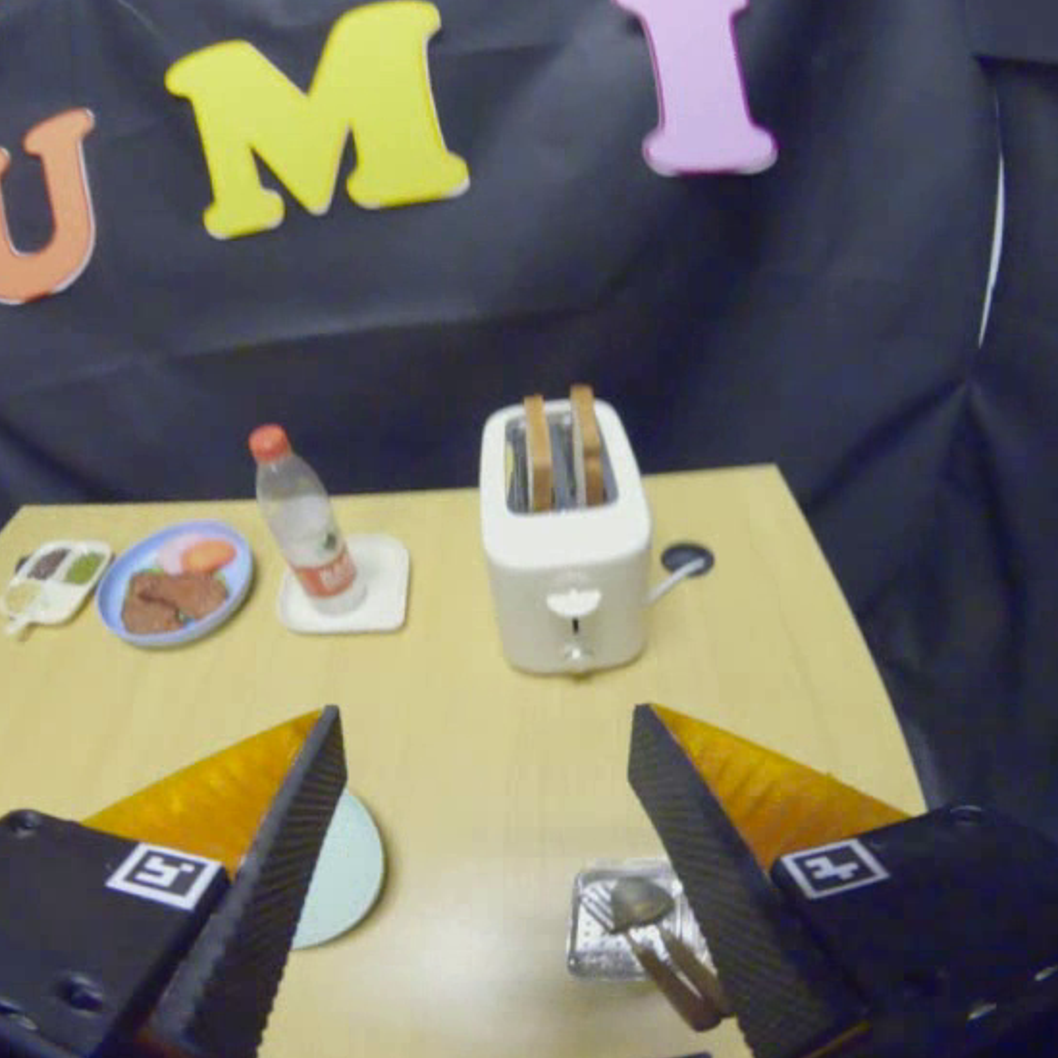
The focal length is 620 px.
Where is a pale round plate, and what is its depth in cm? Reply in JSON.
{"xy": [353, 875], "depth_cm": 33.6}
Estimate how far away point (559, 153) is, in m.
0.628
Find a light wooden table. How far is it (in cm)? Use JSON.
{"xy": [473, 710], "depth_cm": 48.1}
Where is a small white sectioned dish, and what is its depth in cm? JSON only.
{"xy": [54, 584], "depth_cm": 62.6}
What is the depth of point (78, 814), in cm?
36.6
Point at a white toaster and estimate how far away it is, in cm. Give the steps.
Pixel: (567, 536)
Endpoints: (485, 550), (651, 517)
Size in the image = √((651 - 485)² + (550 - 517)²) = 169 px
Real size ≈ 11.9 cm
Depth = focal length × real size / size in the image = 620 × 11.9 / 169 = 43.7 cm
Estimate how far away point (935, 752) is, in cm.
67.4
